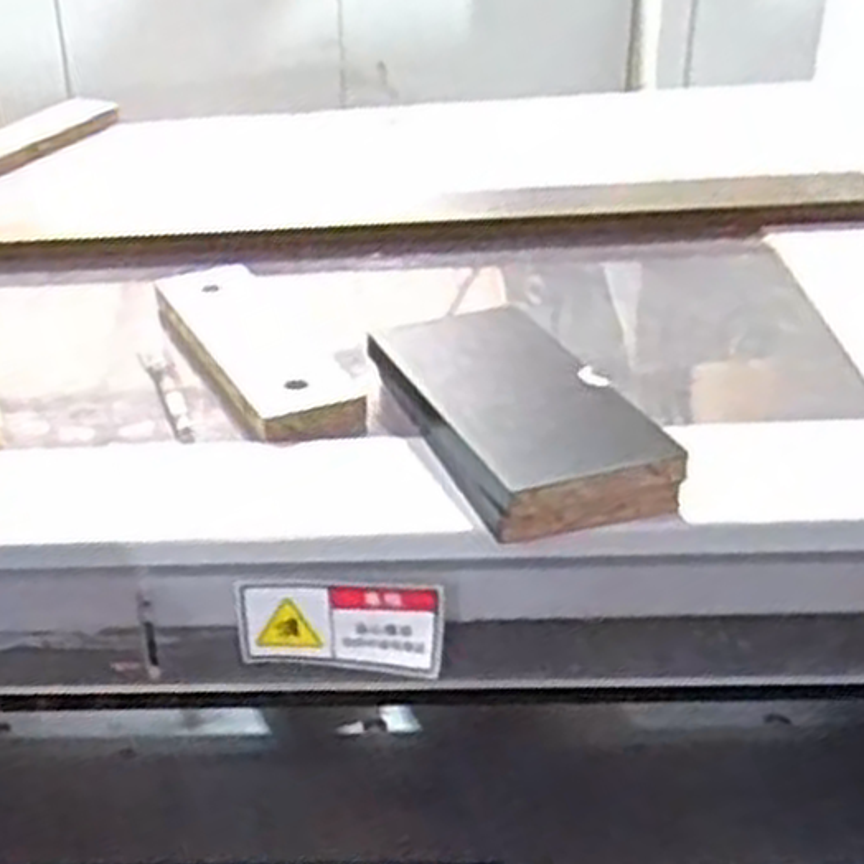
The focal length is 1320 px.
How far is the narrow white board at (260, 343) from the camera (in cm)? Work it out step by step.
Opposite edges: (189, 273), (331, 439)
Real span ≈ 13.1 cm
Span in pixels = √((331 − 189)² + (439 − 273)²) = 218 px
Distance = focal length × real span ÷ span in pixels = 1320 × 13.1 ÷ 218 = 79.3 cm
